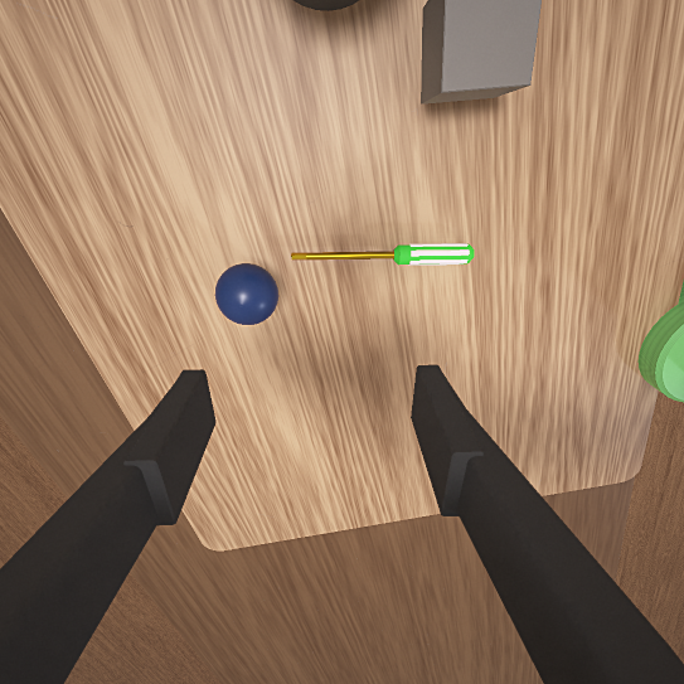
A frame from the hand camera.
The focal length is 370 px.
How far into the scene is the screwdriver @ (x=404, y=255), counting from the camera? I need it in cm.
about 23.5 cm
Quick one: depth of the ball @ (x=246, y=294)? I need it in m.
about 0.217 m
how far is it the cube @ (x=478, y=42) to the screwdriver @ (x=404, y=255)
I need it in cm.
about 10.8 cm
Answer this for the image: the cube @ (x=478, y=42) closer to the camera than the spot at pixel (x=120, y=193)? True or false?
true
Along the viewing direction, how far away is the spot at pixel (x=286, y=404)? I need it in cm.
about 30.1 cm
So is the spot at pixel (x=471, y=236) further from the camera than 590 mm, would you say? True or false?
false
